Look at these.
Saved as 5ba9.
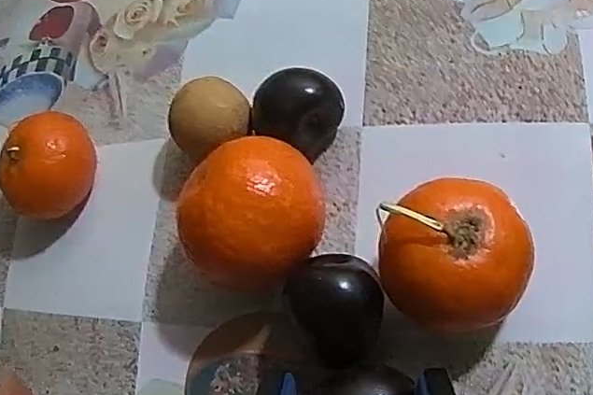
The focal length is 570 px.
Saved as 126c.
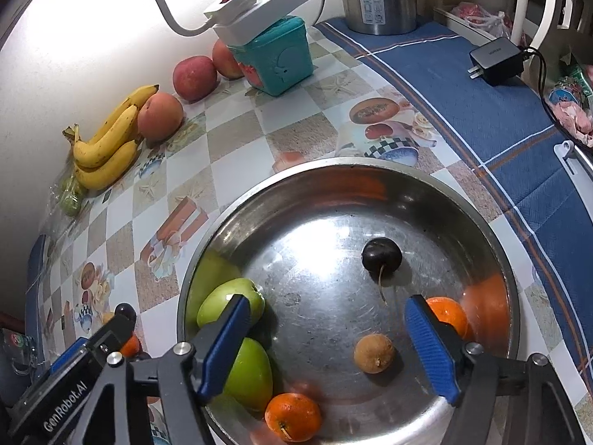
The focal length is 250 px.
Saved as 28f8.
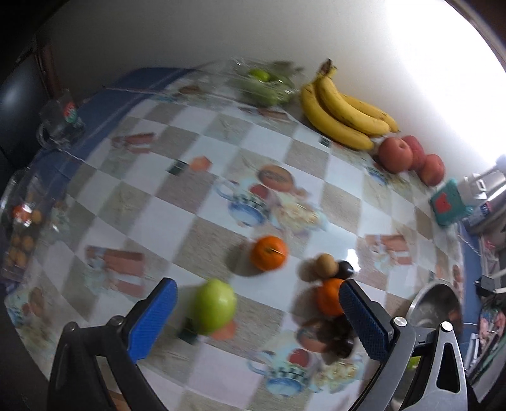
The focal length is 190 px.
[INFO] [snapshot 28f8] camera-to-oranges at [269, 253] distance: 18.3 cm
